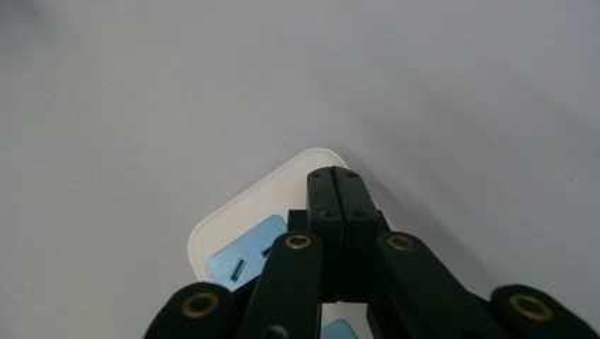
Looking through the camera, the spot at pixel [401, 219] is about thirteen centimetres away.
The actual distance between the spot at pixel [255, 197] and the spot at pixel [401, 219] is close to six centimetres.
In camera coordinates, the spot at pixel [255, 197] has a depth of twelve centimetres.
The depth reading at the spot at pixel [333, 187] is nine centimetres.
